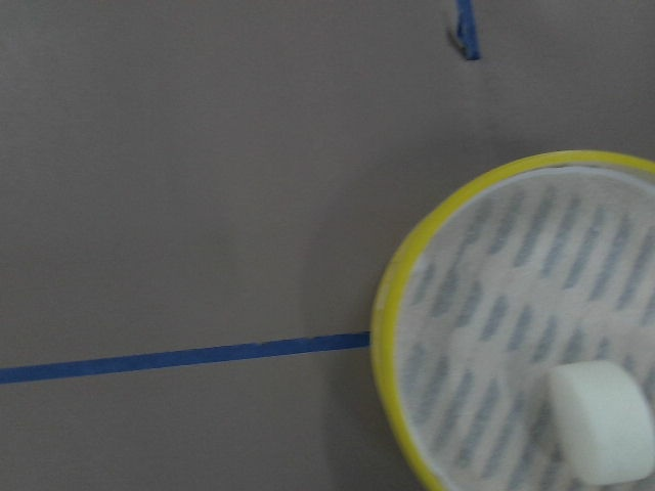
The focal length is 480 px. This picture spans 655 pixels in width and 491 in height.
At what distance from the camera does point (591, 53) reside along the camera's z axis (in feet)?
1.00

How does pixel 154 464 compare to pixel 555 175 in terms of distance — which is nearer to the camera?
pixel 555 175

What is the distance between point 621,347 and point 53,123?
1.232ft

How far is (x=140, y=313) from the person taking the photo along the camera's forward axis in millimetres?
302

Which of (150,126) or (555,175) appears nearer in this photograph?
(555,175)

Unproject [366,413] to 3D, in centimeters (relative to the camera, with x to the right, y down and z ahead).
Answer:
(2.4, 10.2, 29.4)

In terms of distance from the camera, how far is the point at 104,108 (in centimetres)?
30.9

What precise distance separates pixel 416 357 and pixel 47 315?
0.760ft

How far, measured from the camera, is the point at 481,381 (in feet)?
0.90

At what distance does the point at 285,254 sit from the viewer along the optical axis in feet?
0.99

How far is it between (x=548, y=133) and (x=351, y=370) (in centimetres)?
19.5

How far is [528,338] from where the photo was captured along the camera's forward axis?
27.6cm

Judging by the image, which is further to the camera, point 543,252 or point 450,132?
point 450,132

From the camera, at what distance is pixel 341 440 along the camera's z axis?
293mm

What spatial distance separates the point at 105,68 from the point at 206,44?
0.07 meters

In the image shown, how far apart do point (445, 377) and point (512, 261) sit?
77mm

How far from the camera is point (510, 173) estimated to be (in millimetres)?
252

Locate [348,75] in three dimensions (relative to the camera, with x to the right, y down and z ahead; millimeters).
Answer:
(13, -112, 307)

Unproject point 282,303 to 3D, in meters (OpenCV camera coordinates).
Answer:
(-0.028, 0.035, 0.300)

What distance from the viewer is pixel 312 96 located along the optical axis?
307mm

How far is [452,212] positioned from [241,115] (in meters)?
0.15
